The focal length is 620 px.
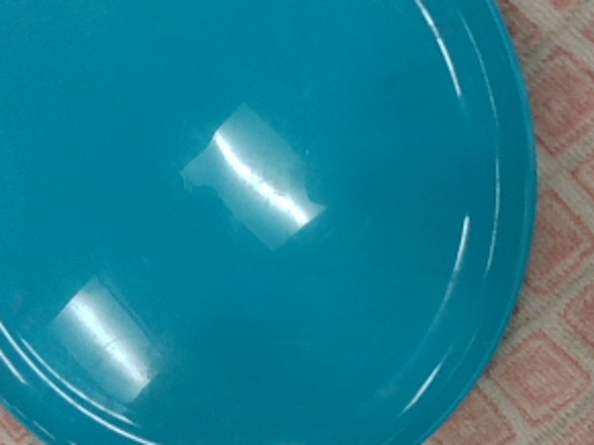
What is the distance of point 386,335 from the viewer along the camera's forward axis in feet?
0.490

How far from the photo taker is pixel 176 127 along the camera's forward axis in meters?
0.160

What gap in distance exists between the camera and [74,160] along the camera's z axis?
17.2 centimetres

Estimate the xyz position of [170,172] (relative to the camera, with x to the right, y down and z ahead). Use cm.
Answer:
(-3.3, -1.3, 16.3)

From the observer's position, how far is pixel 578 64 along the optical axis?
0.128 m

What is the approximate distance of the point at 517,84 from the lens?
12.5cm

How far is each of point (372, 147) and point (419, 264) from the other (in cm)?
2.9

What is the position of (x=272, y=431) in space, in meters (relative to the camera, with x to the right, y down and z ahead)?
(-0.006, 0.055, 0.165)

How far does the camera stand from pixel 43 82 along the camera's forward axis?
0.171 meters

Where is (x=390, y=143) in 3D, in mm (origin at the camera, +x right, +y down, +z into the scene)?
(21, -18, 142)

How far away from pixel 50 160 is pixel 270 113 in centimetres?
6.7

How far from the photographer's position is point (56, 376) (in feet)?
0.611

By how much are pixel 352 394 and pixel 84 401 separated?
82 mm

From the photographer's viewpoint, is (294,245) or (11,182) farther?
(11,182)

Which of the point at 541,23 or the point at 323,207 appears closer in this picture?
the point at 541,23

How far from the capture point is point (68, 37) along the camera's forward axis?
0.166 metres

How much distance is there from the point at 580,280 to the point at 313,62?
7.7cm

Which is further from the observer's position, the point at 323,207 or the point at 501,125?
the point at 323,207

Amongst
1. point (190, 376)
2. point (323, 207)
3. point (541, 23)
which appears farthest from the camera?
point (190, 376)

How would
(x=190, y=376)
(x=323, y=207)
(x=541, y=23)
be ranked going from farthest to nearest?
1. (x=190, y=376)
2. (x=323, y=207)
3. (x=541, y=23)

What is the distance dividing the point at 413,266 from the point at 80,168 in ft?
0.308

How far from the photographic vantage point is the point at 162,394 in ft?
0.575

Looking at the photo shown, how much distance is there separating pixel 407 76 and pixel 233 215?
55 millimetres
